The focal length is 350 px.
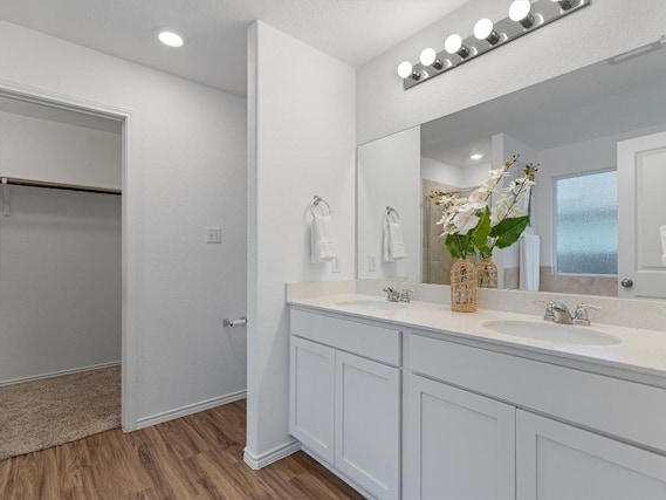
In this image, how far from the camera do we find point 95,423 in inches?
89.3

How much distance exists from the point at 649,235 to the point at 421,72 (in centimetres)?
130

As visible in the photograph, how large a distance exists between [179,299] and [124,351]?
0.44 m

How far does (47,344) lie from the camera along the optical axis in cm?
315

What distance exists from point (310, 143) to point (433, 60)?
30.9 inches

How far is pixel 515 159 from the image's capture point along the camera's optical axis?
1.56 meters

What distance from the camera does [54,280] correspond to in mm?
3192

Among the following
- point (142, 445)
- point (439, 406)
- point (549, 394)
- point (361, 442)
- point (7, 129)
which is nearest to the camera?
point (549, 394)

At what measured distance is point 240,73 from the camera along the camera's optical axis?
237 cm

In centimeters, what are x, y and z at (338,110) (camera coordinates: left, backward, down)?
(-4, -221, -88)

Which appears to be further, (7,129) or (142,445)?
(7,129)

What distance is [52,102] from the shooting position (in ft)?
6.53

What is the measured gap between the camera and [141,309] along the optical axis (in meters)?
2.25

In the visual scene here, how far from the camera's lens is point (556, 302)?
140 centimetres

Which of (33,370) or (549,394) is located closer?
(549,394)

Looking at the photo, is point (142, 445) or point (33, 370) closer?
point (142, 445)

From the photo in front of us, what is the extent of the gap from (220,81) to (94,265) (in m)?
2.20

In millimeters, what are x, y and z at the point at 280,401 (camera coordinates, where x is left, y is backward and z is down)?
(287, -1922, 824)

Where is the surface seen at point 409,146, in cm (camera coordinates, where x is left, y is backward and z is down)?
(-44, -202, -60)

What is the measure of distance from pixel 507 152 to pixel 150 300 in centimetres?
223

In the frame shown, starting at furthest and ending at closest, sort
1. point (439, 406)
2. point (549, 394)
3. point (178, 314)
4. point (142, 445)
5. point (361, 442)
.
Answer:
1. point (178, 314)
2. point (142, 445)
3. point (361, 442)
4. point (439, 406)
5. point (549, 394)

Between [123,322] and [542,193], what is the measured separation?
2429 millimetres

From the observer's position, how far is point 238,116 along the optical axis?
2.70m
